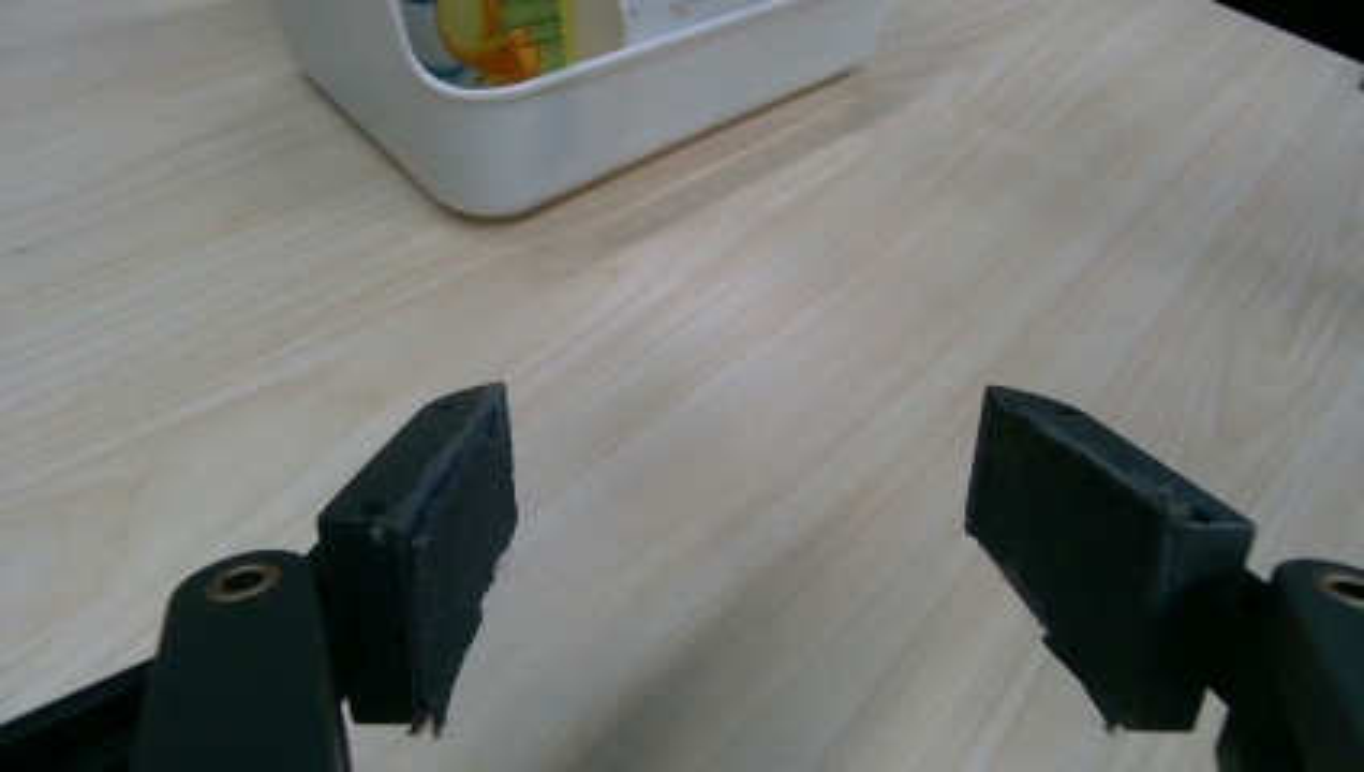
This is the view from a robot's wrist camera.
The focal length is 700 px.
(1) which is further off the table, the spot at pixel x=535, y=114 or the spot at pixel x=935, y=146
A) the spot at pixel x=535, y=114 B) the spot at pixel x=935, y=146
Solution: A)
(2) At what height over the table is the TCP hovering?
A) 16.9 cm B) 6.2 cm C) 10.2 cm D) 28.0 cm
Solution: B)
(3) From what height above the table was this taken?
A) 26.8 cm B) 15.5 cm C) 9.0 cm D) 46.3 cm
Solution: B)
